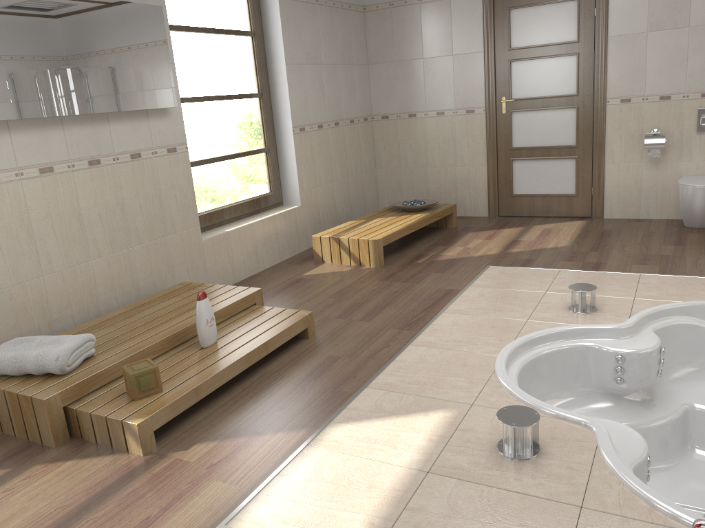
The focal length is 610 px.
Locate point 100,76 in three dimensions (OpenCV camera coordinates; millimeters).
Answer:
(-1377, -1026, 3340)

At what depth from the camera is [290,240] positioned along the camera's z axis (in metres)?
5.18

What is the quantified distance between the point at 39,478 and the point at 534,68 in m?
5.03

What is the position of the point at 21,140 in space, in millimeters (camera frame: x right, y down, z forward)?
(-1652, -617, 3050)

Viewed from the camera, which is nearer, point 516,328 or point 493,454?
point 493,454

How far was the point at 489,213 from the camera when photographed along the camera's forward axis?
6068 mm

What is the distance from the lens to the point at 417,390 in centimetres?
269

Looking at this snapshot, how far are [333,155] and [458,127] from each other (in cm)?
128

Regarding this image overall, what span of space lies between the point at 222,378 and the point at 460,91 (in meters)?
4.16

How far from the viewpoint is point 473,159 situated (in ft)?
19.7

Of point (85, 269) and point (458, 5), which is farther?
point (458, 5)

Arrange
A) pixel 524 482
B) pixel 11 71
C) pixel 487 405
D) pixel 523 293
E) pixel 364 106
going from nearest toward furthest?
pixel 524 482
pixel 487 405
pixel 11 71
pixel 523 293
pixel 364 106

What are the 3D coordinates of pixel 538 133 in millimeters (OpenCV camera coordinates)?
(1734, -1221, 5683)

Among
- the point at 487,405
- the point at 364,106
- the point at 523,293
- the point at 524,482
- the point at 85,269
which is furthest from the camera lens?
the point at 364,106

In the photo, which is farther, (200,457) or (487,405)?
(487,405)

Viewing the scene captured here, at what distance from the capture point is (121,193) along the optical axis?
3.61m

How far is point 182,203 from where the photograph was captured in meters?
4.05

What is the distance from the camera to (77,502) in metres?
2.10

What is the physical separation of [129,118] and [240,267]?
141 centimetres

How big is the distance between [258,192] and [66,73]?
2.08 m

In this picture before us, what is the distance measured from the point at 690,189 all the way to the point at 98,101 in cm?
429

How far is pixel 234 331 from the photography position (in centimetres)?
320

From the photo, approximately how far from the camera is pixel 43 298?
320 cm
